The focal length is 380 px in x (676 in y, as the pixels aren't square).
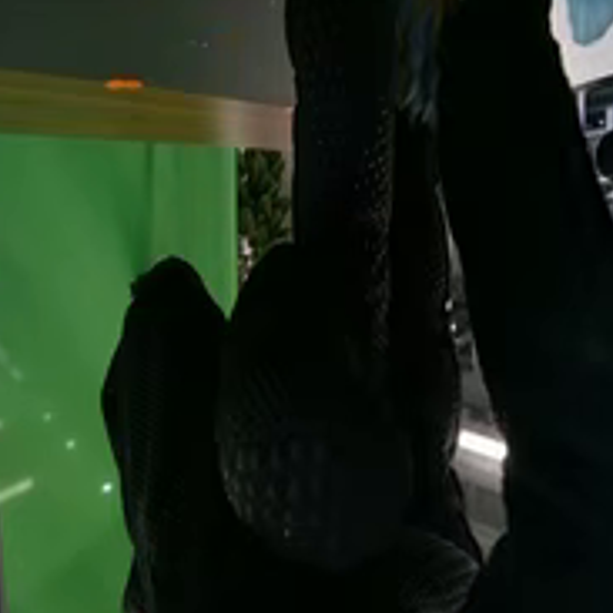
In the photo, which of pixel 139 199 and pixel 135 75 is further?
pixel 139 199

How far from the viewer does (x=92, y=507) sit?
1.132 m

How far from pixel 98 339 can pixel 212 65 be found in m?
1.093

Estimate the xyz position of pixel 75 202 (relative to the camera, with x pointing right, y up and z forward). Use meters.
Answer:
(-0.682, 0.172, 1.087)

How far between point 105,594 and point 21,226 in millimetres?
665

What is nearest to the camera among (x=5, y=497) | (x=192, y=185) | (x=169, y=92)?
(x=169, y=92)

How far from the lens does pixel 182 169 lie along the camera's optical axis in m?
1.365

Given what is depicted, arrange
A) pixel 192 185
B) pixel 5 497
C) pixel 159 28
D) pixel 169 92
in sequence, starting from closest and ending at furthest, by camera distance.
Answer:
pixel 159 28
pixel 169 92
pixel 5 497
pixel 192 185

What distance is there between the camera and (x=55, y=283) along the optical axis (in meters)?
1.043

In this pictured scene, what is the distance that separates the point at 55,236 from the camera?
3.420 ft

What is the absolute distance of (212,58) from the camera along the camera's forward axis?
232mm

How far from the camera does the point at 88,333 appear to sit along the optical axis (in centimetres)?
112.7

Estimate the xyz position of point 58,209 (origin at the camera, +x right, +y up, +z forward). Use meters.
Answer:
(-0.708, 0.156, 1.050)

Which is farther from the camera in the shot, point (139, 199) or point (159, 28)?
point (139, 199)

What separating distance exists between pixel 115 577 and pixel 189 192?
0.774 m

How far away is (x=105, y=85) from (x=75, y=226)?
101.7cm

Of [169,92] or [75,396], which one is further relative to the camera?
[75,396]

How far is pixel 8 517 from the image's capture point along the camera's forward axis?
0.954 m

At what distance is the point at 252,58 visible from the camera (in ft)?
0.790

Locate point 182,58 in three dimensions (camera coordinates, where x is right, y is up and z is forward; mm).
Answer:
(-75, 84, 225)

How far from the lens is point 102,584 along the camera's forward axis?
1146mm

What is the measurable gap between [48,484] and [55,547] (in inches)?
4.16

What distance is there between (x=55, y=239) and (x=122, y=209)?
0.693 feet
